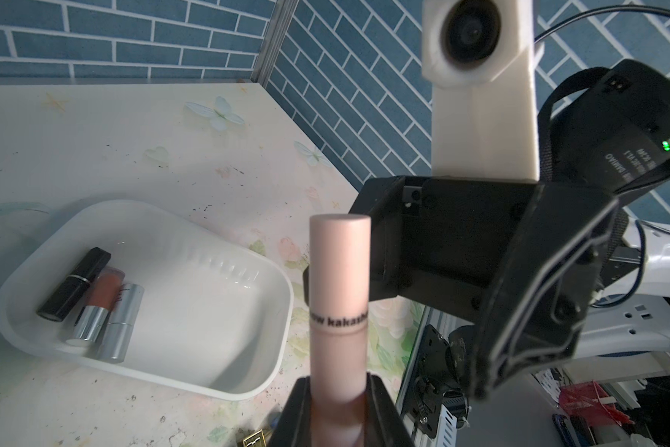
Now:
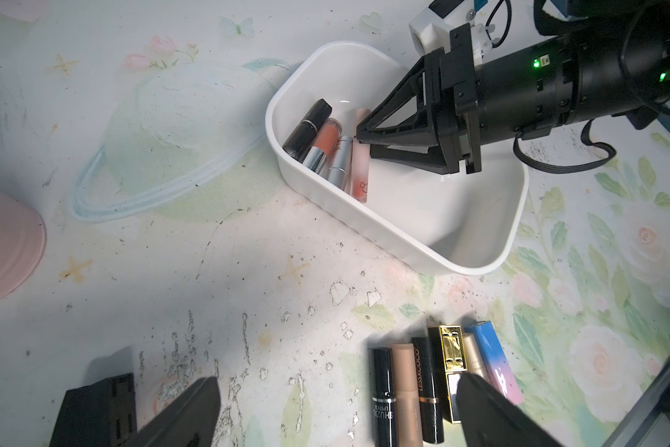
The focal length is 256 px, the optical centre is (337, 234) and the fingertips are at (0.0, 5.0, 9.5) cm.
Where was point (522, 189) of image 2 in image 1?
[290, 299]
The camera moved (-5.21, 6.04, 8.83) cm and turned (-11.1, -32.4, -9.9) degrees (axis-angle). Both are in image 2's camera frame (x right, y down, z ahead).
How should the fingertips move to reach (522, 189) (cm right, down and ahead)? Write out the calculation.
Match in image 1: (290, 299)
Lens distortion: small
With the camera's turn undone = (290, 299) rotated by (11.1, 32.4, 9.9) degrees = (433, 253)
Parallax in x = 433 - 522 = -89 px
Pixels from centre = 433 - 337 = 96 px
Depth = (focal length * move right - pixels from centre * move ahead) / parallax = (256 * (-5.21) - 96 * 8.83) / (-89) = (-1333.76 - 847.68) / (-89) = -2181.44 / (-89) = 24.5 cm
Right of the camera ≈ 17.7 cm
Down from the camera ≈ -4.1 cm
From the fingertips = (right, down, depth) - fingertips = (17.7, -4.1, 24.5) - (0.0, 5.0, 9.5) = (17.7, -9.1, 15.0) cm
Is that point where the fingertips would close? no
